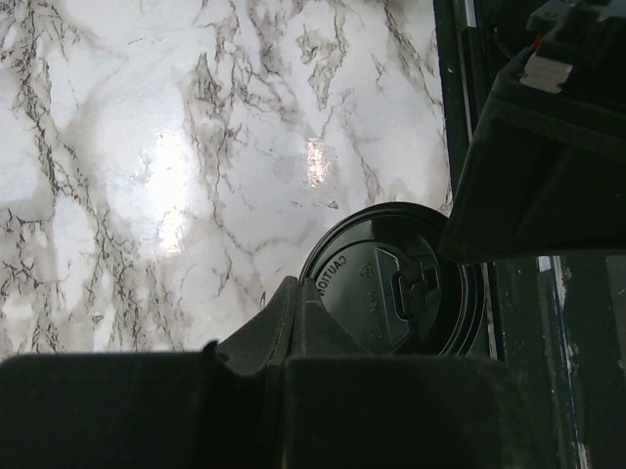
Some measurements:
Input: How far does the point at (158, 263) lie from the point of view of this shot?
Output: 0.264 meters
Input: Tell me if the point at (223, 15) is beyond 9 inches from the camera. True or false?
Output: true
